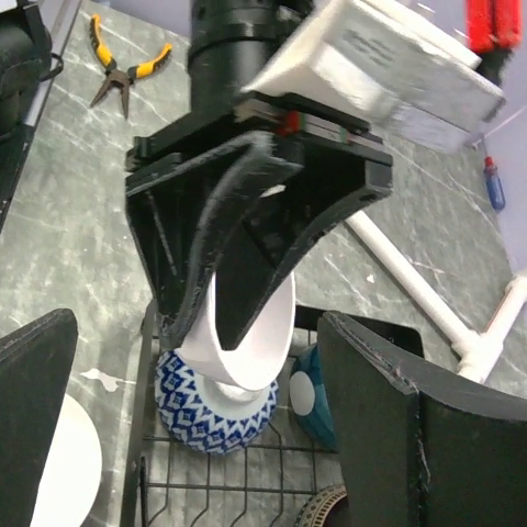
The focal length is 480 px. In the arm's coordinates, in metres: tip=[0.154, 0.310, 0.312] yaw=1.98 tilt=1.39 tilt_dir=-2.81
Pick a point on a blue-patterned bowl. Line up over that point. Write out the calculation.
Blue-patterned bowl: at (214, 414)
Going straight down, the gripper lands at: (86, 438)
Gap right in the picture ≈ 0.098 m
Gap up in the picture ≈ 0.023 m
Picture right, in the arm's axes = (cos(yaw), sin(yaw)) = (cos(1.98), sin(1.98)) = (-0.398, 0.917)
Picture up, in the arm's axes = (-sin(yaw), cos(yaw)) = (-0.917, -0.398)
Move = gap right × picture right + gap up × picture up = 0.098 × (-0.398, 0.917) + 0.023 × (-0.917, -0.398) = (-0.060, 0.081) m
Goal = tip + move = (0.154, 0.310) + (-0.060, 0.081) = (0.094, 0.391) m
Length of the move = √((-0.060)² + 0.081²) = 0.101 m
Already lined up (within 0.02 m)? 0.101 ≥ 0.02, so no
